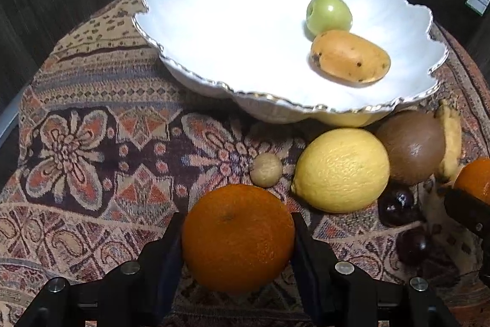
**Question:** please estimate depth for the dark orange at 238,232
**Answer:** Approximately 0.090 meters

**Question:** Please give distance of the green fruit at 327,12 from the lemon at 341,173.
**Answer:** Approximately 0.164 meters

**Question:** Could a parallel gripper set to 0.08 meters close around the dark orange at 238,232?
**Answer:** Yes

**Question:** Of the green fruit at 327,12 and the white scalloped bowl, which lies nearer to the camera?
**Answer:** The green fruit

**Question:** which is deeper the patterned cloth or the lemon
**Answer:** The patterned cloth

